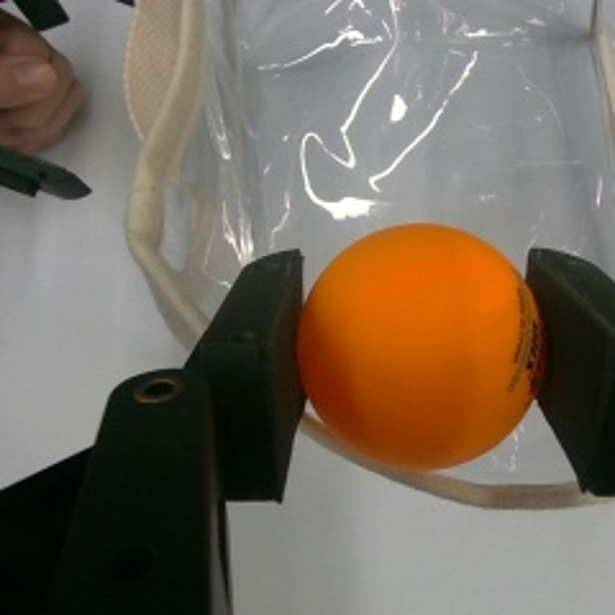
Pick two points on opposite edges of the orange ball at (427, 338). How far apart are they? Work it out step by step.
True size ≈ 4.1 cm
Opposite edges: (335, 431), (505, 261)
Size in the image = √((505 - 335)² + (431 - 261)²) = 240 px
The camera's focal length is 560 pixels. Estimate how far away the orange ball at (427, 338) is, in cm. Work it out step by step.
Depth = focal length × true size / size in the image = 560 × 4.1 / 240 = 9.6 cm
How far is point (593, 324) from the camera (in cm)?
8.1
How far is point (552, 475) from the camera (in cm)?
30.2
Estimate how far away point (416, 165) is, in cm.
34.0
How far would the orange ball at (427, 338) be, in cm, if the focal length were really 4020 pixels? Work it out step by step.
Depth = focal length × true size / size in the image = 4020 × 4.1 / 240 = 68.7 cm
